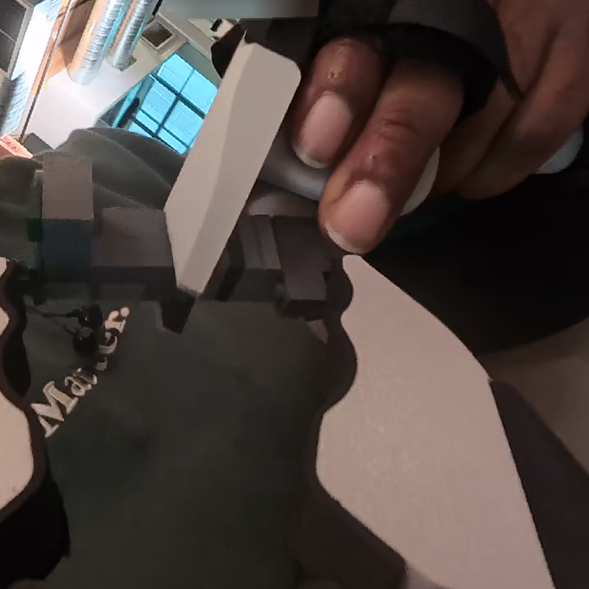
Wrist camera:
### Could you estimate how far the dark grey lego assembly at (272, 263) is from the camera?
About 13.0 centimeters

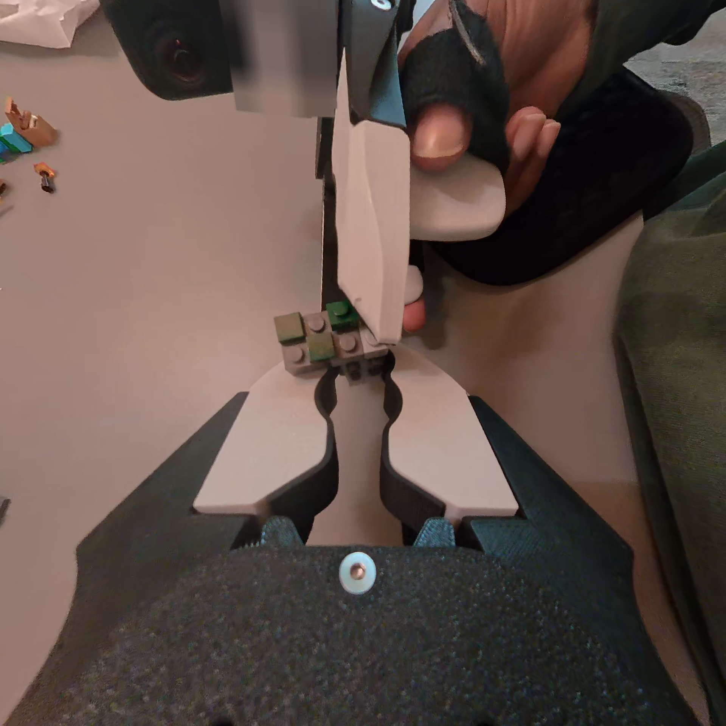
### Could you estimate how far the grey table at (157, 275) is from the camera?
About 22.1 centimeters

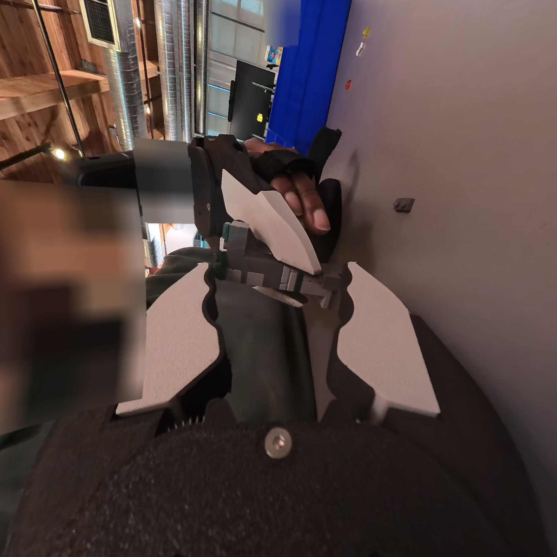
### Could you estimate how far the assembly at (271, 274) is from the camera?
About 13.5 centimeters

